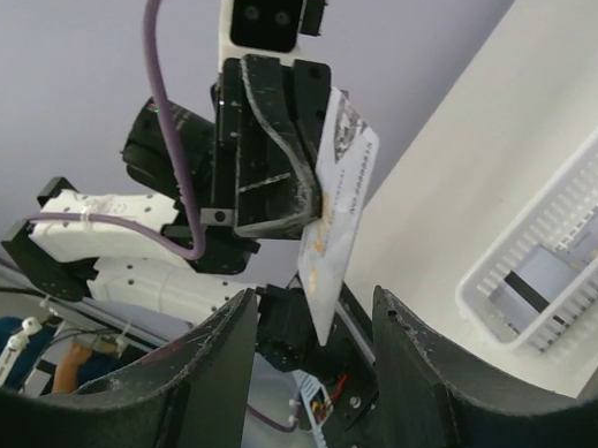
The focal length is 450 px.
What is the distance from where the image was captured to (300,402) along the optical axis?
646 mm

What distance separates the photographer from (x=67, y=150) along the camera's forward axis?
74.2cm

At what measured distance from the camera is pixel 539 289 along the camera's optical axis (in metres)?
0.40

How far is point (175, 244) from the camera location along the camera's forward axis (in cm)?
39.5

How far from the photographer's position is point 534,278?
0.41 metres

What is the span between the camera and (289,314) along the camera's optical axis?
531 mm

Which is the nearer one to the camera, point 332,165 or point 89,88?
point 332,165

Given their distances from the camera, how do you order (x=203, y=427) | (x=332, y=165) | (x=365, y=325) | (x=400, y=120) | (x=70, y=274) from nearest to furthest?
1. (x=203, y=427)
2. (x=332, y=165)
3. (x=70, y=274)
4. (x=365, y=325)
5. (x=400, y=120)

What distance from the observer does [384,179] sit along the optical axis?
2.871ft

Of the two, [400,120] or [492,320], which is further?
[400,120]

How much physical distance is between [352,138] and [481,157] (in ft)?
1.66

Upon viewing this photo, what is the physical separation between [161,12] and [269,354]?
1.789 feet

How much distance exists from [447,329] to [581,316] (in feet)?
0.48

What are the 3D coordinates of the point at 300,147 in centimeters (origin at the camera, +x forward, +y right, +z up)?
(20.5, 0.1, 3.4)

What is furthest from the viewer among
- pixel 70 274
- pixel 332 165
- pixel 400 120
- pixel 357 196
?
pixel 400 120

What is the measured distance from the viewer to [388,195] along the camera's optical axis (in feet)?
2.48

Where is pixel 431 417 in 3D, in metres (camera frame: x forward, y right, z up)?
(0.070, 0.021, -0.031)

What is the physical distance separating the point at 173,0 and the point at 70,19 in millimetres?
151

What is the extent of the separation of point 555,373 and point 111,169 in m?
0.69

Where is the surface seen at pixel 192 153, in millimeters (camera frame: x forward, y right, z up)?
(315, -72, 48)

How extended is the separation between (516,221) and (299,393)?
406 millimetres

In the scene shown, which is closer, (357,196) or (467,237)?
(357,196)

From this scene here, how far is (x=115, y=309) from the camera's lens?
820 millimetres
